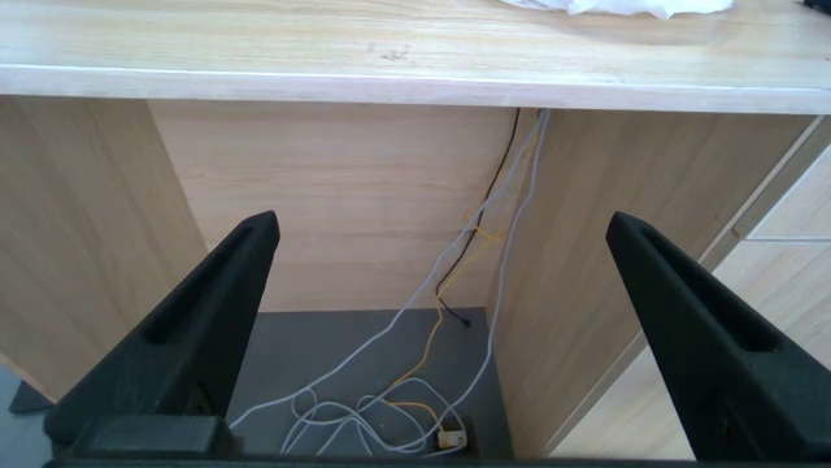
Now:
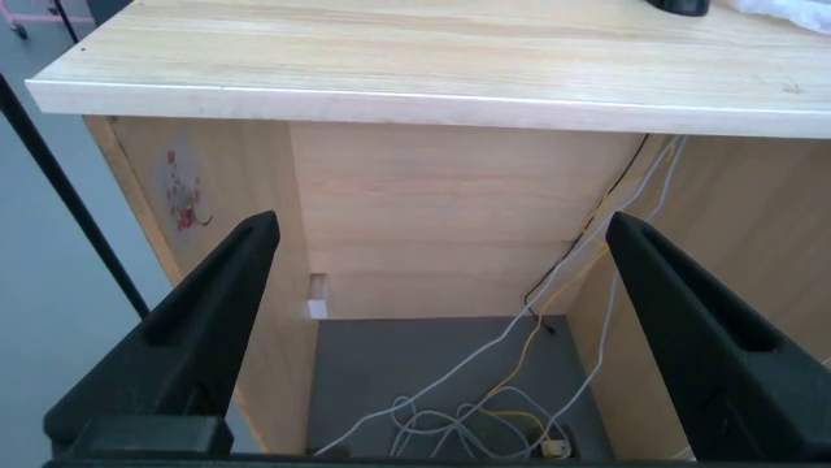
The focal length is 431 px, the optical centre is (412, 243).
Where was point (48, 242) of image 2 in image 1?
out of view
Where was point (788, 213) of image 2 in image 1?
[610, 198]
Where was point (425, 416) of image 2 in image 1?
[324, 407]
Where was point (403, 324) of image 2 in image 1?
[316, 315]
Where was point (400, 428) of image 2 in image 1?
[297, 419]
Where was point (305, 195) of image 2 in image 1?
[185, 187]
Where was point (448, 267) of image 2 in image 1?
[349, 258]
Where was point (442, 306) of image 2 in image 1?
[354, 298]
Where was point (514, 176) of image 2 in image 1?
[390, 166]
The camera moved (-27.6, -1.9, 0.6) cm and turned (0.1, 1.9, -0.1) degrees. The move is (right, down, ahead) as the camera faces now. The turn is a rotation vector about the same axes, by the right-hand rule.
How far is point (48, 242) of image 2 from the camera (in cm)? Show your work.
In image 1: out of view, so can't triangulate
Depth by eye ~ 140.0 cm
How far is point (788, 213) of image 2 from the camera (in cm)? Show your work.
In image 1: (610, 198)
Lens distortion: small
Without the rotation = (610, 198) rotated by (-0.1, -1.9, 0.1) degrees = (593, 200)
Parallax in x = 593 - 788 = -195 px
Pixels from centre = 593 - 412 = 181 px
Depth = (focal length * move right - pixels from centre * move ahead) / parallax = (431 * (-27.6) - 181 * 0.6) / (-195) = (-11895.6 - 108.6) / (-195) = -12004.2 / (-195) = 61.6 cm
